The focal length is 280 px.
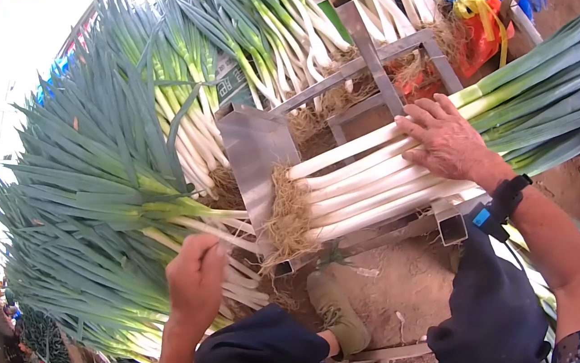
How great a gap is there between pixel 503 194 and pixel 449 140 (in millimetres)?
116

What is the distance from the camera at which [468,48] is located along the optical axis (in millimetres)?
489

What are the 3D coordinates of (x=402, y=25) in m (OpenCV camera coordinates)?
(0.268, -0.385, 0.560)

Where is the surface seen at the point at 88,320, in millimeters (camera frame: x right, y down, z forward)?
(-728, 480, 705)

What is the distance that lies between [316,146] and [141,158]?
505 mm

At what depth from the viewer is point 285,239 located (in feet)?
1.41

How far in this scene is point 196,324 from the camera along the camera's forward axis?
27.3 cm

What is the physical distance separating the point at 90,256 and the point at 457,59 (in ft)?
3.57

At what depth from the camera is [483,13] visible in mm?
420

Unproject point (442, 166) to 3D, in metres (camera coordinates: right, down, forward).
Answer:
(0.223, -0.024, 0.364)

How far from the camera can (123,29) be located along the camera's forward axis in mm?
747

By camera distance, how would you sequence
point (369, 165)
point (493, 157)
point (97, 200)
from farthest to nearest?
point (97, 200) → point (369, 165) → point (493, 157)

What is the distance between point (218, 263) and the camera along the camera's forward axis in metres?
0.31

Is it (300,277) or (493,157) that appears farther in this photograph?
(300,277)

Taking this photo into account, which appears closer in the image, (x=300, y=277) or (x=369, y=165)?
(x=369, y=165)

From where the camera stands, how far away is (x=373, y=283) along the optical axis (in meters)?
0.67

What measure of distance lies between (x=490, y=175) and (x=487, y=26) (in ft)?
1.29

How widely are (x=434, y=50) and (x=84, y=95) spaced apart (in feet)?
3.07

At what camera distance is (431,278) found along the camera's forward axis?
605 millimetres

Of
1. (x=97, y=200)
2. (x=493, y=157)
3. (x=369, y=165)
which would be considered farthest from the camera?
(x=97, y=200)

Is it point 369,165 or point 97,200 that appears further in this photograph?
point 97,200

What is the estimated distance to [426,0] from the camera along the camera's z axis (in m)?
0.52

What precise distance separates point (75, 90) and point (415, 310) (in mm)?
1167
